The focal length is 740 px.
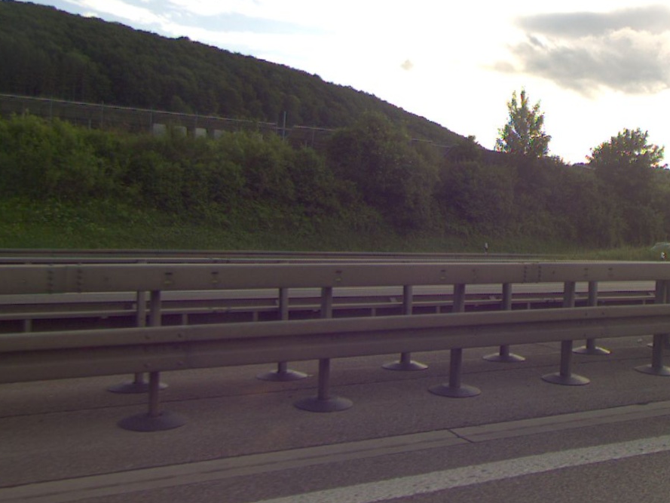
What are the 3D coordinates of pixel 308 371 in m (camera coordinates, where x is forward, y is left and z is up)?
(7.53, 0.23, -1.14)

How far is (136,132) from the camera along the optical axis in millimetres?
43724

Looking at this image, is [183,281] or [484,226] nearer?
[183,281]

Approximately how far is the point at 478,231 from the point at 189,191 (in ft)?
61.0

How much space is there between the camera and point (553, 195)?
52.8 m

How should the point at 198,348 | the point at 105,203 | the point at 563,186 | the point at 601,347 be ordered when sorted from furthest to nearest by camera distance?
the point at 563,186, the point at 105,203, the point at 601,347, the point at 198,348

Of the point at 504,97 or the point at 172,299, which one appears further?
the point at 504,97

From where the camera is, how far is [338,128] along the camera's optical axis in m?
47.4

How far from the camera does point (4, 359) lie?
5.26 m

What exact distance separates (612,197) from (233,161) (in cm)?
2917

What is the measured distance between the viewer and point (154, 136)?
40.4 metres

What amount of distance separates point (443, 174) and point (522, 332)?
139 feet

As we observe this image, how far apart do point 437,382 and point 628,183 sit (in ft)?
180

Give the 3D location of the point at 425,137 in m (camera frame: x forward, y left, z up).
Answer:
(48.05, -5.96, 7.14)

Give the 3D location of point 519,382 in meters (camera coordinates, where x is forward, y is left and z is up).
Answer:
(7.02, -1.79, -1.22)

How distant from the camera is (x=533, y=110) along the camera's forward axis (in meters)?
53.5

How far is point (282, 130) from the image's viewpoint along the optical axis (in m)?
50.7

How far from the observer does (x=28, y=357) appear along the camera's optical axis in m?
5.31

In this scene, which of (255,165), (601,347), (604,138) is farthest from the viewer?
(604,138)

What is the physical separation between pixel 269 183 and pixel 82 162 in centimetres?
962

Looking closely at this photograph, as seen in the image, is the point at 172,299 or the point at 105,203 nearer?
the point at 172,299

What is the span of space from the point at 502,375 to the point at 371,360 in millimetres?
1500

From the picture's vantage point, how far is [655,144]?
5672 cm
